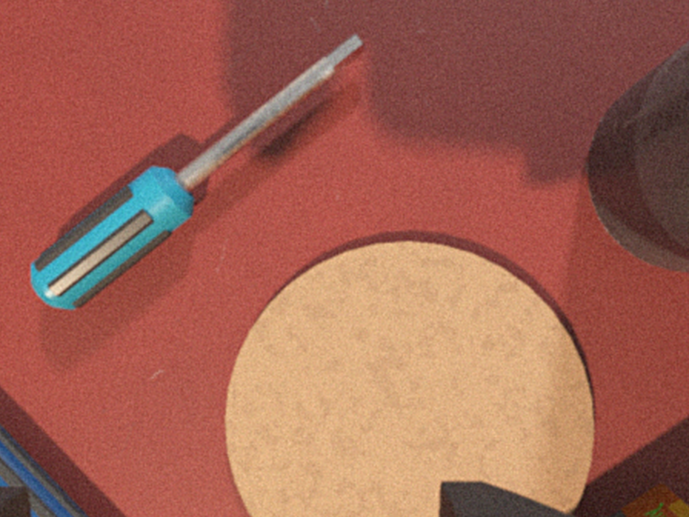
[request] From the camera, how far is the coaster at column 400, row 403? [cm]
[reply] The depth is 19.3 cm.
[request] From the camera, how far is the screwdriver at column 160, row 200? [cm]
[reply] The depth is 18.6 cm.
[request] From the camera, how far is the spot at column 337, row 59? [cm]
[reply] The depth is 18.8 cm.
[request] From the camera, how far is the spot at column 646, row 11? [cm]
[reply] The depth is 19.1 cm.
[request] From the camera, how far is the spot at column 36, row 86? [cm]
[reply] The depth is 20.7 cm.
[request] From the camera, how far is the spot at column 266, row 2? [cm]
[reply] The depth is 20.1 cm.
